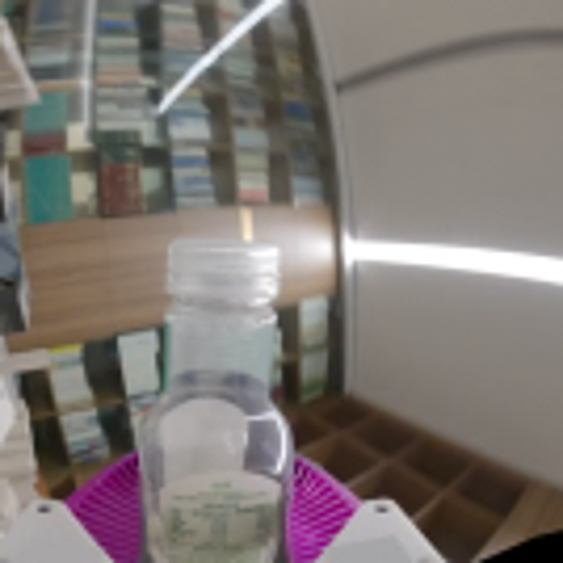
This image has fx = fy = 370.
How far is pixel <52, 325> from me, looking through this camera, in feet? Digits only. -> 6.2
Pixel <392, 485> is how far from the camera, in feet? Digits only. -> 7.5
Now find how far pixel <413, 287> is from pixel <287, 153>. Answer in feet. Digits only. -> 4.7
Which is the more distant of pixel <287, 153> and pixel <363, 376>? -> pixel <363, 376>
Checking: how far is pixel <153, 220> from pixel <52, 325>, in feet? Digits only. -> 3.1
In this picture, how far from the camera is pixel <153, 220>, in feet? Digits only. -> 7.4
Pixel <413, 287> or pixel <31, 401>, farther from camera? -> pixel <413, 287>
